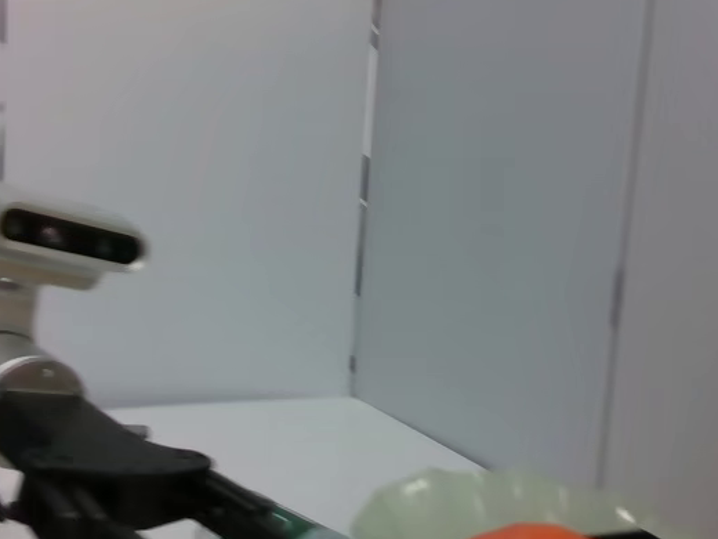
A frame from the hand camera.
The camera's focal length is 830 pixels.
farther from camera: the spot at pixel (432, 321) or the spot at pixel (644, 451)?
The spot at pixel (432, 321).
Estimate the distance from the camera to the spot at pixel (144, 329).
About 0.917 m.
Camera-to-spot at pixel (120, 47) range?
About 0.859 m.
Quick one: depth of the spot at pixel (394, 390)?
About 0.949 m.
